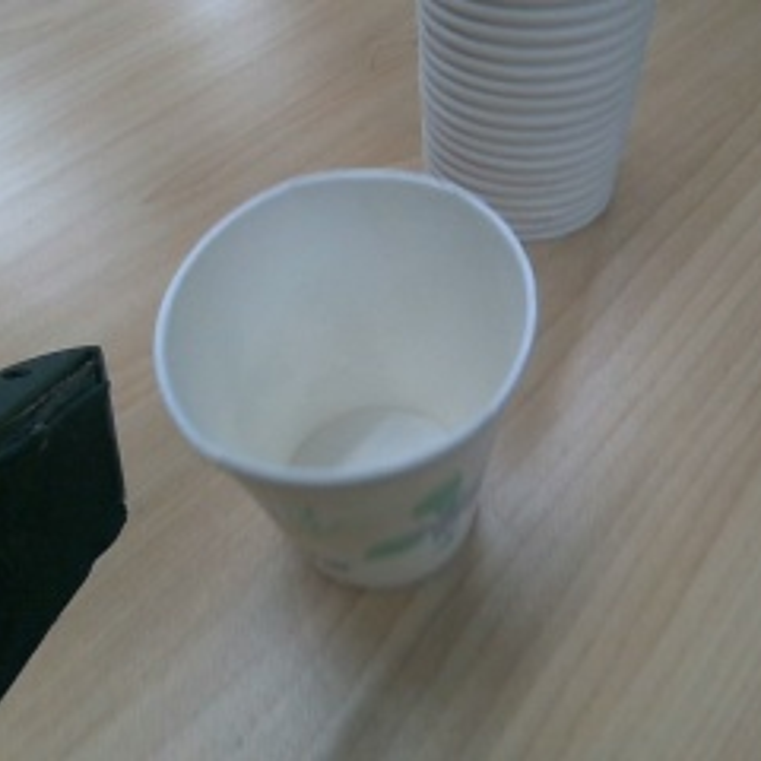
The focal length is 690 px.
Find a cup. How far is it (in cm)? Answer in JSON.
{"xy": [531, 65], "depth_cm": 19.5}
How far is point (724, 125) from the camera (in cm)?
28.3
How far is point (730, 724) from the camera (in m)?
0.155
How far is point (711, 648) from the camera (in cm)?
16.4
